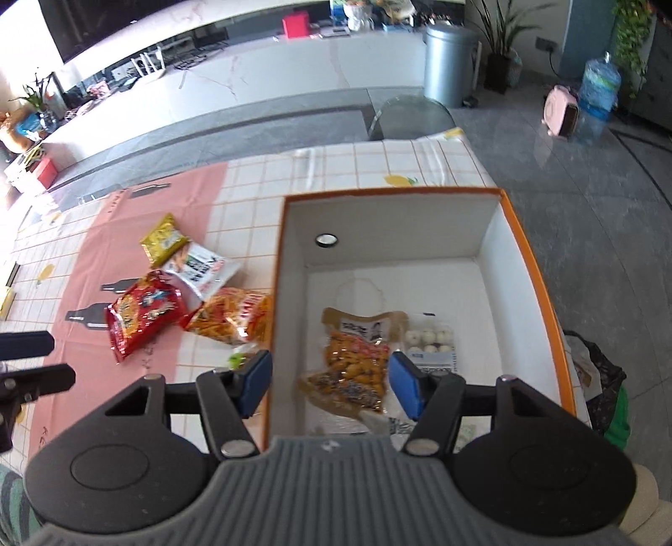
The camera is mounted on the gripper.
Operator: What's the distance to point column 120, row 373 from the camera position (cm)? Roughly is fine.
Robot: 32
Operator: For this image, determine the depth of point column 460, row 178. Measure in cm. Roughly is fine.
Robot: 43
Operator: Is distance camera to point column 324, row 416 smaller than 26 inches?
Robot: yes
